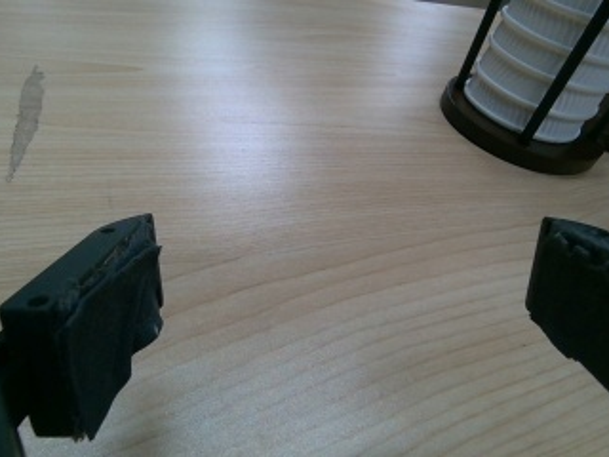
**Question:** Depth estimate for the spot at x=189, y=269, please. Measure in cm. Leave out the unit.
**Answer:** 14.5

**Question:** Depth estimate for the spot at x=92, y=157, please. Measure in cm. Leave out the unit.
**Answer:** 17.6

**Question:** Depth estimate for the spot at x=585, y=322, please. Measure in cm. Leave out the unit.
**Answer:** 7.7

**Question:** Depth estimate for the spot at x=225, y=185, please. Measure in cm. Leave out the unit.
**Answer:** 18.0

**Question:** Depth estimate for the spot at x=227, y=80, please. Measure in cm. Leave out the unit.
**Answer:** 24.8

**Question:** Depth estimate for the spot at x=29, y=334, please. Measure in cm. Leave out the unit.
**Answer:** 5.8

**Question:** Find the depth of the spot at x=569, y=115. Measure in cm. Leave out the unit.
**Answer:** 23.7

